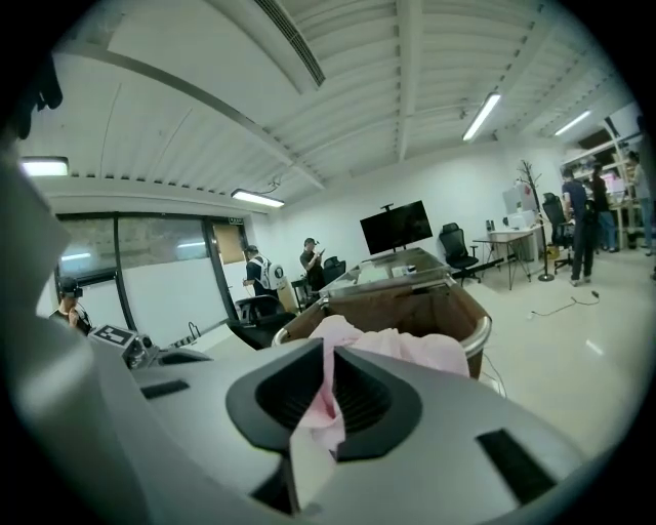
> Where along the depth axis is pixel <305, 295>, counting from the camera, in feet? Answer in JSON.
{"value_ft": 11.5}
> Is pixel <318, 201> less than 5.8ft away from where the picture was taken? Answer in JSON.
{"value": false}
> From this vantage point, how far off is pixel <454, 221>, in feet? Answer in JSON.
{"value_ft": 8.6}
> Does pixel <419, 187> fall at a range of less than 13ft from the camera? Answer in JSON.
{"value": true}
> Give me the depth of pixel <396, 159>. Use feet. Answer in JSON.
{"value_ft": 9.2}
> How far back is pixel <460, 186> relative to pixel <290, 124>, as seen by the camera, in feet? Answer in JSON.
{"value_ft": 3.0}
